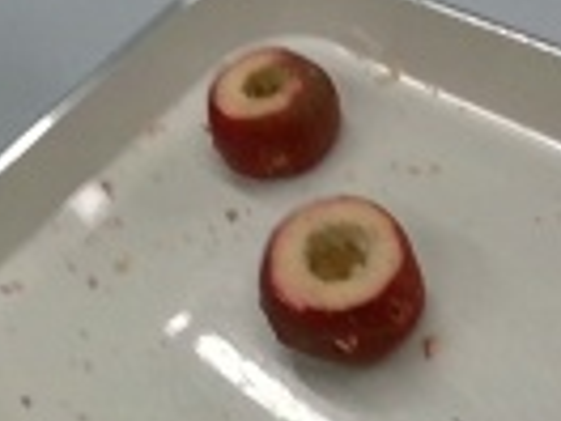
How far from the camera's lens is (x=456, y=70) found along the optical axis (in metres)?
0.208

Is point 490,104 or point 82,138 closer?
point 490,104

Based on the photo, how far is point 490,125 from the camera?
203mm

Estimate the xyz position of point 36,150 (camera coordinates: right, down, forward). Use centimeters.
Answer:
(-5.7, -1.4, 21.9)

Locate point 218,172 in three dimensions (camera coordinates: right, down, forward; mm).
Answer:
(-14, -8, 216)

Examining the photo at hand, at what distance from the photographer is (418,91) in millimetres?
215

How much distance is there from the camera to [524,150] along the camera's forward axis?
0.195 metres

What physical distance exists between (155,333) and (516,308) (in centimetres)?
7.3

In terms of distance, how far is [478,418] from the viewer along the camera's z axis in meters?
0.159

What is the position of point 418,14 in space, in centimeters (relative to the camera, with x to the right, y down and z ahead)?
(3.0, -4.2, 21.0)

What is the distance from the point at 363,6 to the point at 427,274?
7.2cm

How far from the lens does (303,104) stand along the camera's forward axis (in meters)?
0.199

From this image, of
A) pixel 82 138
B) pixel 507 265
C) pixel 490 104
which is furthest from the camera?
pixel 82 138

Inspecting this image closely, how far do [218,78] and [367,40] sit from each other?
39mm

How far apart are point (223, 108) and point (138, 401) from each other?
6.5 centimetres

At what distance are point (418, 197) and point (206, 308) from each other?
5.0cm

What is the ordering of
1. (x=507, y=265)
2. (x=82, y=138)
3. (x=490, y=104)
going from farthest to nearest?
1. (x=82, y=138)
2. (x=490, y=104)
3. (x=507, y=265)

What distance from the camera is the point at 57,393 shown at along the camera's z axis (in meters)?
0.189

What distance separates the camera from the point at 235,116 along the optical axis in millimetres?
199

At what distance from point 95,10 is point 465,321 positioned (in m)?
0.159

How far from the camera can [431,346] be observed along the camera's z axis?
0.562 feet

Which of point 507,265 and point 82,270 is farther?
point 82,270
